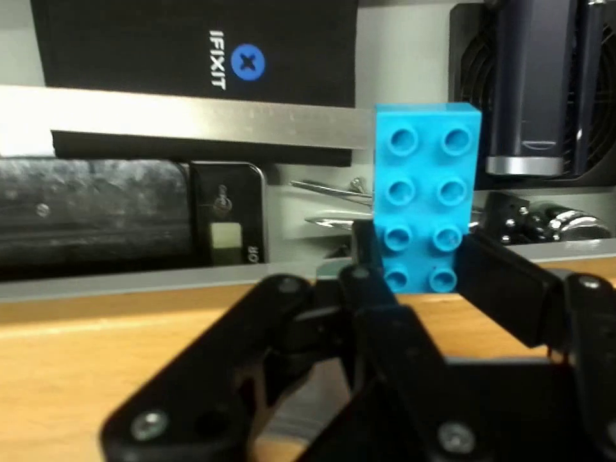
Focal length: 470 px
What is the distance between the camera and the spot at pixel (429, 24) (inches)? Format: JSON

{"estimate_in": 12}

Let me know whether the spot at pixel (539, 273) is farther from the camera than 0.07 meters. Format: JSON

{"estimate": true}

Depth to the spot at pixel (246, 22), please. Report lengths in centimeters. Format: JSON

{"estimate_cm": 28}

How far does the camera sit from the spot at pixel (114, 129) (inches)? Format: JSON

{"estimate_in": 11}

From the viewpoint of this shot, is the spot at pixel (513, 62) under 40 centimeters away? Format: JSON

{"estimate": true}

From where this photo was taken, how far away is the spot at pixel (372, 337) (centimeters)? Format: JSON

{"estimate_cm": 9}

